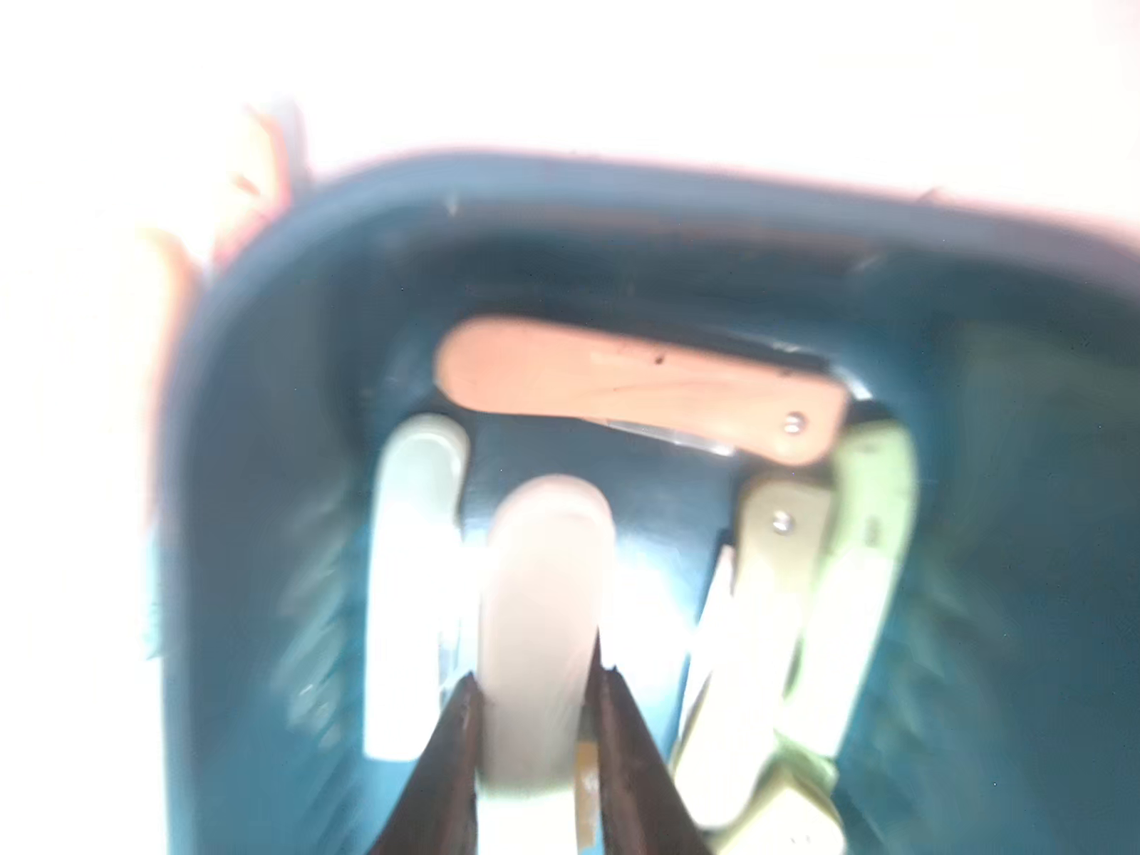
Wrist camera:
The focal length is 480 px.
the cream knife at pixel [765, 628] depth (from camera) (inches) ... 5.2
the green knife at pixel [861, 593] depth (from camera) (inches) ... 4.8
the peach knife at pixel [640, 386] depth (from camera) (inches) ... 4.8
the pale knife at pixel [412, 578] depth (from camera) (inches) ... 5.5
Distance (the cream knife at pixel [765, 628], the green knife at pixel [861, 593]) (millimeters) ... 25
